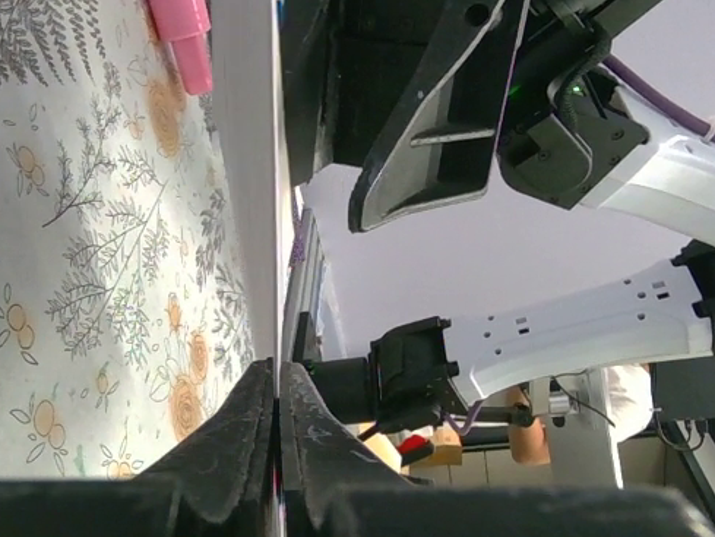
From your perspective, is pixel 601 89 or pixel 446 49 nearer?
pixel 446 49

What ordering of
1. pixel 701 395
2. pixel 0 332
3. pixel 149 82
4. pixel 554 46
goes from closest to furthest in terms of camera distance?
pixel 0 332 → pixel 554 46 → pixel 149 82 → pixel 701 395

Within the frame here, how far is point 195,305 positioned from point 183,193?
0.069 meters

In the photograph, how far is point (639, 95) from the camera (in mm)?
389

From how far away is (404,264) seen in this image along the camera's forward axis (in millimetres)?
901

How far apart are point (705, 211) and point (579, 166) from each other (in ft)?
0.381

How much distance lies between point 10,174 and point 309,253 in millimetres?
569

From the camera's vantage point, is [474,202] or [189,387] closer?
[189,387]

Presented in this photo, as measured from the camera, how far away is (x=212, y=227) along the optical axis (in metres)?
0.424

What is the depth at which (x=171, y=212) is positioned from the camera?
1.165ft

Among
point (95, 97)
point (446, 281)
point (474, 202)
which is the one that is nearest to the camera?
point (95, 97)

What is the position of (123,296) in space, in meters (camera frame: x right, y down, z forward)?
(-0.109, 0.013, 0.281)

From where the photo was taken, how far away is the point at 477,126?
235 millimetres

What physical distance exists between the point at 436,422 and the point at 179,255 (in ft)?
0.982

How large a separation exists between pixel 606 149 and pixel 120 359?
273 millimetres

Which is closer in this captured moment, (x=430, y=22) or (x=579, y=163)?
(x=430, y=22)

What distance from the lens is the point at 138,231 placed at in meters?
0.306

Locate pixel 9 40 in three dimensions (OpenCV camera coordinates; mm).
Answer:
(-129, -85, 222)

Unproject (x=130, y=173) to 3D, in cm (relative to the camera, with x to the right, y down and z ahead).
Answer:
(-11.5, -4.8, 30.9)

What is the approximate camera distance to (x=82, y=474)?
8.79 inches

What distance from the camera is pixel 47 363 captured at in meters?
0.213

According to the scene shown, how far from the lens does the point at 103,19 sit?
30.5 cm

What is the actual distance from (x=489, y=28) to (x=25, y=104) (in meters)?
0.170
